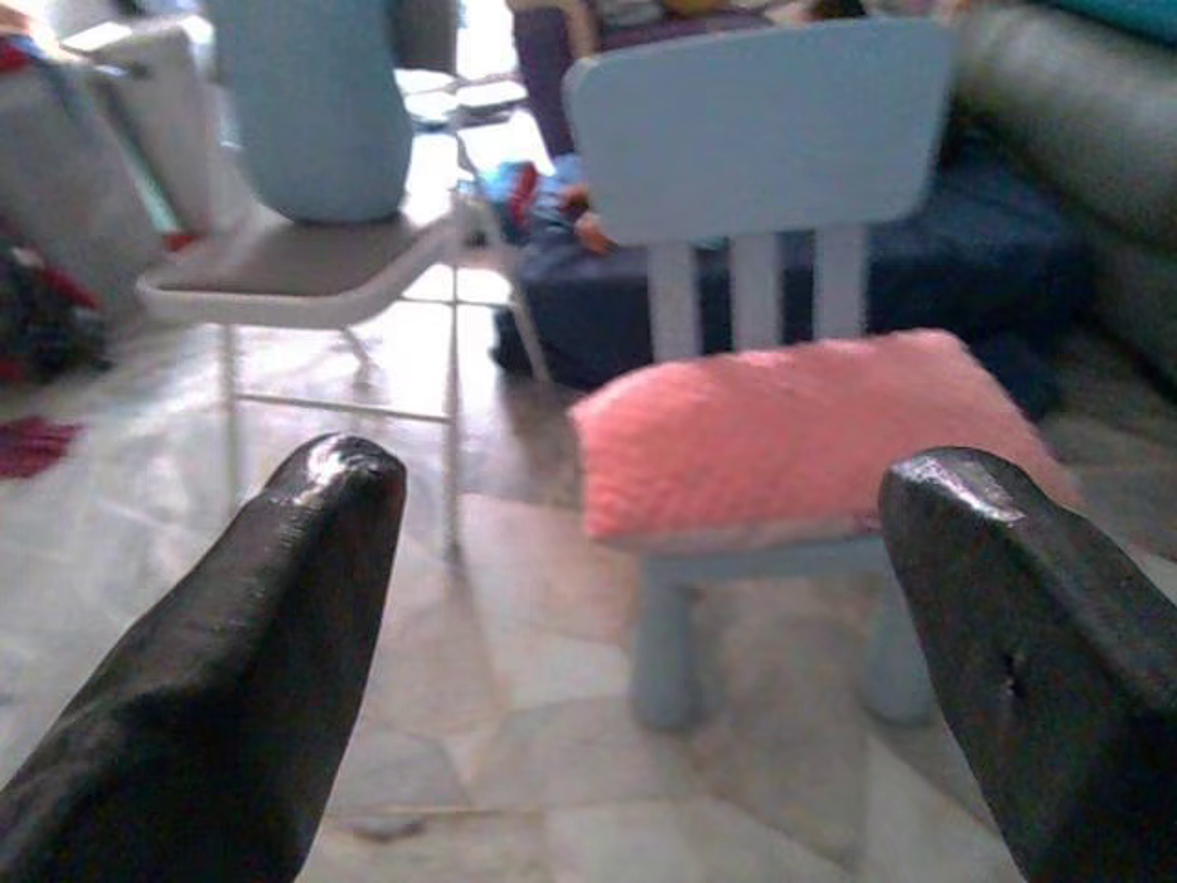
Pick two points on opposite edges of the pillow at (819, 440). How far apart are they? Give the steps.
Actual size: about 39.9 cm
Opposite edges: (585, 473), (1019, 413)
Size in pixels = sqrt((1019 - 585)^2 + (473 - 413)^2) = 438 px
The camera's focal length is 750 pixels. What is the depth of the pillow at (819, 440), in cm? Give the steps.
Depth = focal length * actual size / size in pixels = 750 * 39.9 / 438 = 68.3 cm
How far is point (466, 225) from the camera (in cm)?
105.0
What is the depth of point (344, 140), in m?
0.983
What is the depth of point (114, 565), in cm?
116.5
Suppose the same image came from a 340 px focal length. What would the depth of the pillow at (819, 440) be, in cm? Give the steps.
Depth = focal length * actual size / size in pixels = 340 * 39.9 / 438 = 31.0 cm
